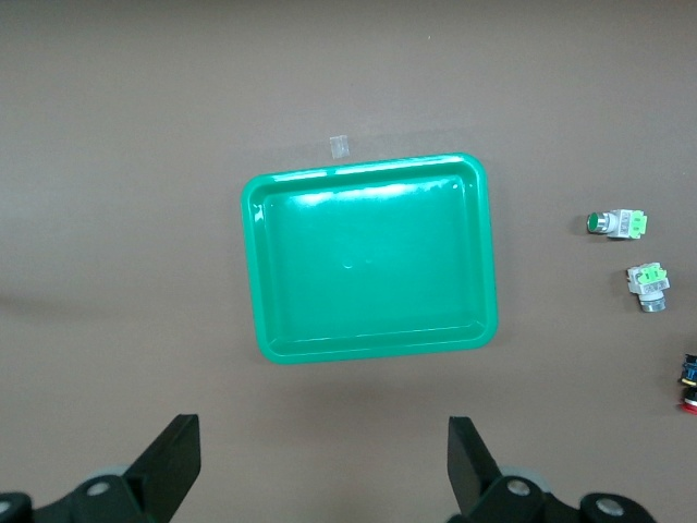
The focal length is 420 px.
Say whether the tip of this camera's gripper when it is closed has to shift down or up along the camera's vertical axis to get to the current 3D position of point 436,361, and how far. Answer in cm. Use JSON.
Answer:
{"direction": "down", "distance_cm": 7.6}

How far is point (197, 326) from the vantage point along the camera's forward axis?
0.63 meters

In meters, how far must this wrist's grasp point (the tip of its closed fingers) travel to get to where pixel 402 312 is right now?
0.45

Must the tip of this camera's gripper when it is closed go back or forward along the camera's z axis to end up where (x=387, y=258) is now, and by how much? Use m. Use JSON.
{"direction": "forward", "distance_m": 0.437}

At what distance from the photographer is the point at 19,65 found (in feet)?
1.98

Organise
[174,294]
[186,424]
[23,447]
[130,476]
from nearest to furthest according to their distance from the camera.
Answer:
1. [130,476]
2. [186,424]
3. [174,294]
4. [23,447]

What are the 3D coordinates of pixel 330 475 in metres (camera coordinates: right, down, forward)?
(-0.033, 0.321, 0.644)

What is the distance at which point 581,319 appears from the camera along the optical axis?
1.955 ft

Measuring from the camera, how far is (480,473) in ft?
0.38

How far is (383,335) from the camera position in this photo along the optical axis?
0.61 meters

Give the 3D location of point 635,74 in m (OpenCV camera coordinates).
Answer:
(0.377, -0.255, 0.556)

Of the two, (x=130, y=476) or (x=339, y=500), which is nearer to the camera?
(x=130, y=476)

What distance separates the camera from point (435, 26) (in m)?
0.56

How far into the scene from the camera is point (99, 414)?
65.8cm

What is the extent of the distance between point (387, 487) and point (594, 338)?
377 mm

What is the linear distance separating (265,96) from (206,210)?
0.599 feet

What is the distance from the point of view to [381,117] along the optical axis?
582mm

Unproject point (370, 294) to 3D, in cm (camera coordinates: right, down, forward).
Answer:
(2.7, 4.1, 60.7)

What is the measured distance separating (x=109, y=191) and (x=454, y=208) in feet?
1.65

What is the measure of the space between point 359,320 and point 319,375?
10.4 cm

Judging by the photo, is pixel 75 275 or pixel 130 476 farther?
pixel 75 275

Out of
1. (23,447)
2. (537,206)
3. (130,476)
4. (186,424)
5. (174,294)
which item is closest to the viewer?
(130,476)

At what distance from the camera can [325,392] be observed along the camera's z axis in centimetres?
63.1

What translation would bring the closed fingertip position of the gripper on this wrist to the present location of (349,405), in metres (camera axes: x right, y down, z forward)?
(0.006, 0.147, 0.466)

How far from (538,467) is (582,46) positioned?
0.60 m

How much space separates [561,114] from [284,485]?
0.67 meters

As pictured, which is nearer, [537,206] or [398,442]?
[537,206]
